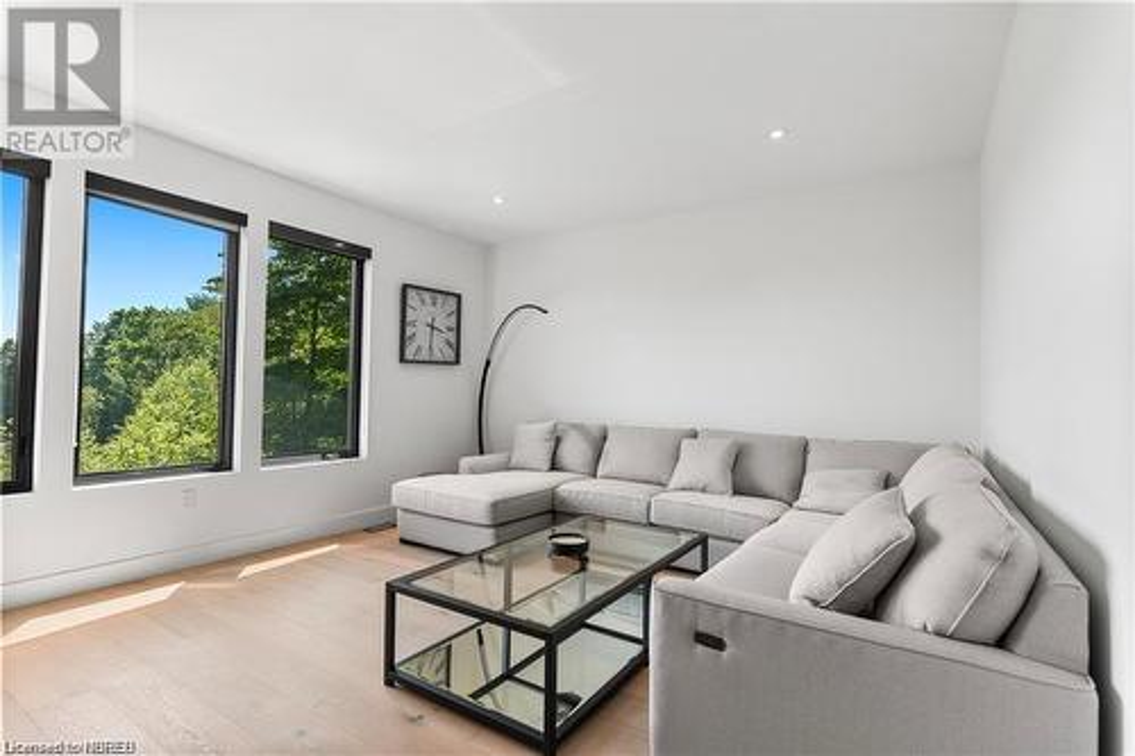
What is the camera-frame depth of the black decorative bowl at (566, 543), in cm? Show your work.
Edges: (548, 543), (589, 546)
Physical size across the view ≈ 18.6 cm
Apparent size = sqrt((589 - 548)^2 + (546 - 543)^2) = 41 px
Focal length ≈ 550 px
Distance = focal length * physical size / apparent size = 550 * 18.6 / 41 = 249.5 cm
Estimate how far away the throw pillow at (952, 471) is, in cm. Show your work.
Edges: (899, 486), (981, 462)
Physical size across the view ≈ 32.8 cm
Apparent size = sqrt((981 - 899)^2 + (486 - 462)^2) = 85 px
Distance = focal length * physical size / apparent size = 550 * 32.8 / 85 = 212.2 cm
